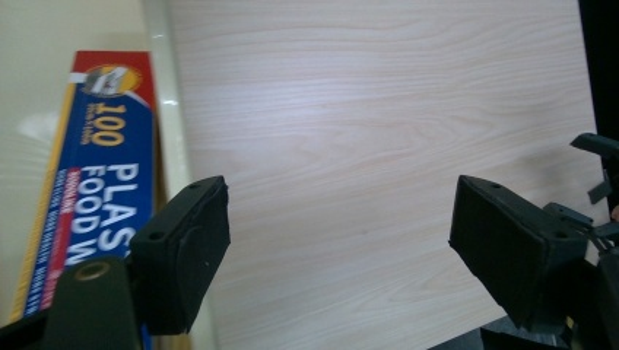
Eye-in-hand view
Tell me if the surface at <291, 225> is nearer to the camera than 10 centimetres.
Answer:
no
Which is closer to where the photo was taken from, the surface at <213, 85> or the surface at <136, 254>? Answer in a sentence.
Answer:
Looking at the surface at <213, 85> and the surface at <136, 254>, the camera sits closer to the surface at <136, 254>.
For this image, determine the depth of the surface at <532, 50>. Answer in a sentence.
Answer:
From the viewpoint of this photo, the surface at <532, 50> is 42.3 centimetres away.
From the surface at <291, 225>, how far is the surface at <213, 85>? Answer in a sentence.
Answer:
The vector from the surface at <291, 225> to the surface at <213, 85> has a length of 15.2 centimetres.
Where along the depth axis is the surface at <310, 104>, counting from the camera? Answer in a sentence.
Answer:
The depth of the surface at <310, 104> is 32.3 centimetres.
